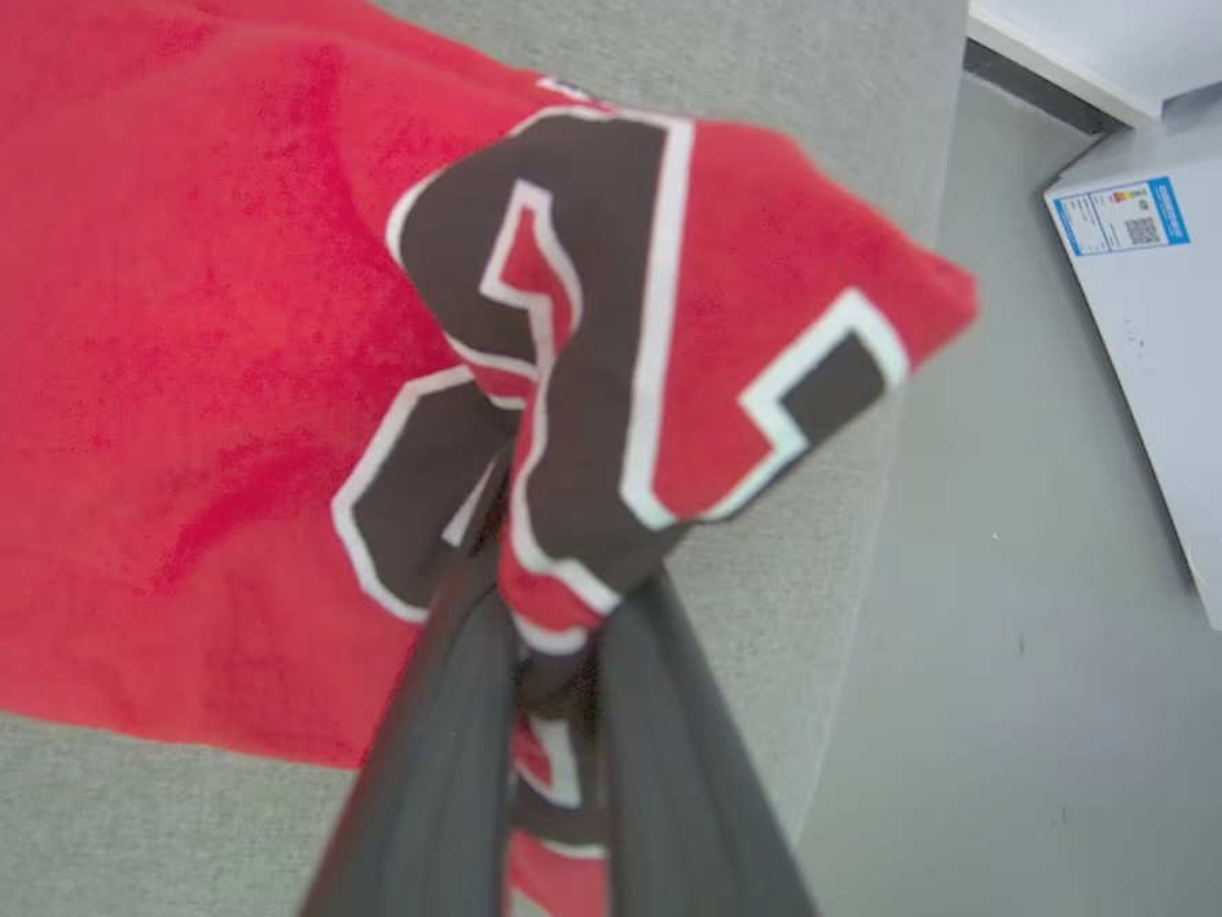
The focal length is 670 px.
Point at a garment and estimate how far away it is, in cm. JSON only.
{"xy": [15, 340], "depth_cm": 14.7}
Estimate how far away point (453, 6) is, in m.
0.173
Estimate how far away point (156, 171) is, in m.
0.150
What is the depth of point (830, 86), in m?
0.215
